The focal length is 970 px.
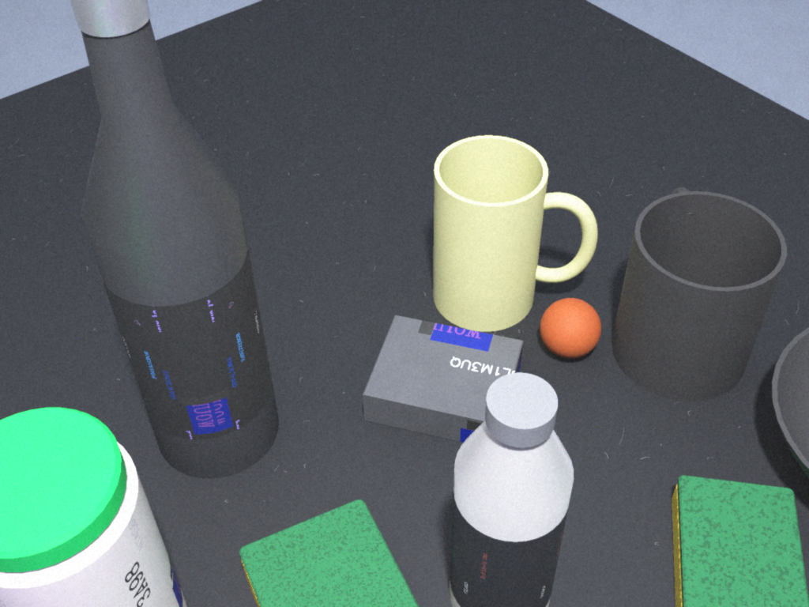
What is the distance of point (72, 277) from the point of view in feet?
2.31

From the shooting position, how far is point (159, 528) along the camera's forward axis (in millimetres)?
558

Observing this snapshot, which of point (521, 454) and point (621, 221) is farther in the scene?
point (621, 221)

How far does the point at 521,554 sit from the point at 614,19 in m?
0.65

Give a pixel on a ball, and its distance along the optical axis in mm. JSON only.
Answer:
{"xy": [570, 328], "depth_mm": 615}

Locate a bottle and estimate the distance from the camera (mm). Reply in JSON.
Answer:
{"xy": [509, 499], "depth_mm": 420}

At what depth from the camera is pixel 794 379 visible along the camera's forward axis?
589 mm

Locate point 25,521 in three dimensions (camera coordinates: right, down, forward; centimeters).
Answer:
(-15.2, 8.7, 38.8)

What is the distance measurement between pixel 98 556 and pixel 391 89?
0.56 metres

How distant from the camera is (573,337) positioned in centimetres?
61.6

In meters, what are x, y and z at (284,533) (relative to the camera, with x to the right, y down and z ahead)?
(-0.065, 0.124, 0.521)

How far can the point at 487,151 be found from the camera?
63.5 cm

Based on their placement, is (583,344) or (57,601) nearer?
(57,601)

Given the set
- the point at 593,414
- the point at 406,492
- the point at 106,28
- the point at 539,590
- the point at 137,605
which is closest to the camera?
the point at 106,28

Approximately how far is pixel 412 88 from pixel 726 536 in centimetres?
49.8

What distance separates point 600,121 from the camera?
0.83m

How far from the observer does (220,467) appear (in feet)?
1.89

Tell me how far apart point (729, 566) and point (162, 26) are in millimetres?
2049

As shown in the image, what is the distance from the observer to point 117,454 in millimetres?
411
